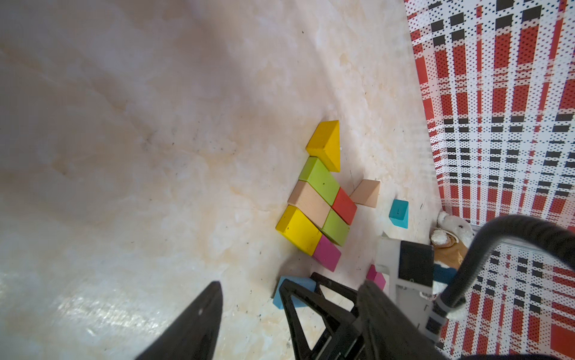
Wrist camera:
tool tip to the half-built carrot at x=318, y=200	6.1 in
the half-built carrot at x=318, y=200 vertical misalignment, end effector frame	1.8 in down
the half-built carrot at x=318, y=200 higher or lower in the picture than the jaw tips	higher
